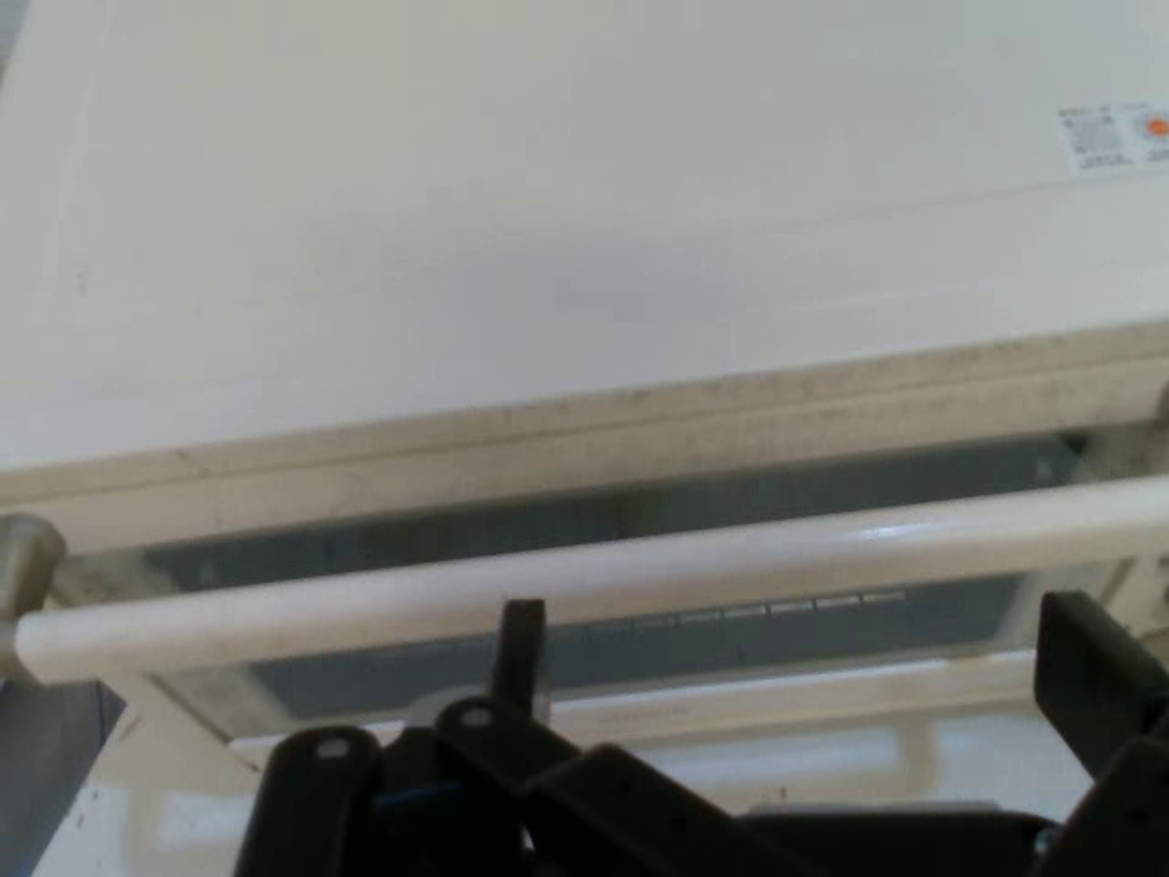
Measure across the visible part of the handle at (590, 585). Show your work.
Physical size ≈ 2.1 cm
Edges: (586, 546), (595, 619)
Size in pixels = √((595 − 586)² + (619 − 546)²) = 74 px
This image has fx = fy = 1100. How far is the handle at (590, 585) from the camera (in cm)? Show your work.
Distance from the camera = focal length × physical size / size in pixels = 1100 × 2.1 / 74 = 31.2 cm
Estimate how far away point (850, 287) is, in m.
0.338
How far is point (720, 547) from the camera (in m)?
0.313
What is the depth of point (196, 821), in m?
0.532
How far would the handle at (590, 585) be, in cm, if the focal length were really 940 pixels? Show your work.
Distance from the camera = focal length × physical size / size in pixels = 940 × 2.1 / 74 = 26.7 cm
